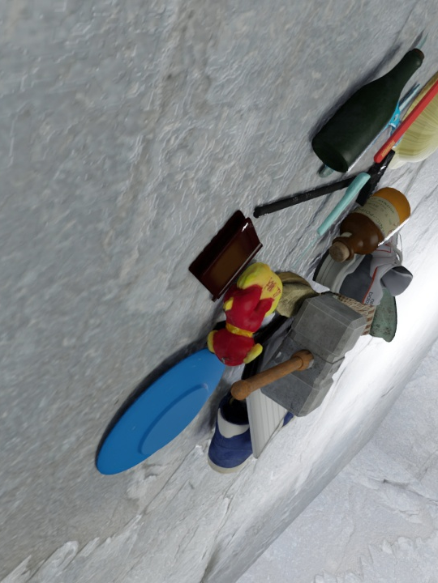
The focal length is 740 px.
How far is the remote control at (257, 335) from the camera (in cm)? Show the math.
Edges: (211, 325), (278, 325)
Actual size across the line of sight ~ 9.3 cm
Apparent size = 278 - 211 = 67 px
Distance = focal length * actual size / apparent size = 740 * 9.3 / 67 = 102.7 cm
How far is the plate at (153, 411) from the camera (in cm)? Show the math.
Edges: (216, 356), (99, 472)
Actual size across the line of sight ~ 21.7 cm
Apparent size = sqrt((216 - 99)**2 + (472 - 356)**2) = 165 px
Distance = focal length * actual size / apparent size = 740 * 21.7 / 165 = 97.3 cm
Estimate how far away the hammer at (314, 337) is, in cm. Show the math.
Edges: (343, 303), (275, 402)
Actual size across the line of sight ~ 15.9 cm
Apparent size = sqrt((343 - 275)**2 + (402 - 303)**2) = 120 px
Distance = focal length * actual size / apparent size = 740 * 15.9 / 120 = 98.0 cm
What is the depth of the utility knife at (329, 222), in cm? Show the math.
Edges: (361, 172), (298, 261)
Actual size across the line of sight ~ 14.8 cm
Apparent size = sqrt((361 - 298)**2 + (261 - 172)**2) = 109 px
Distance = focal length * actual size / apparent size = 740 * 14.8 / 109 = 100.5 cm
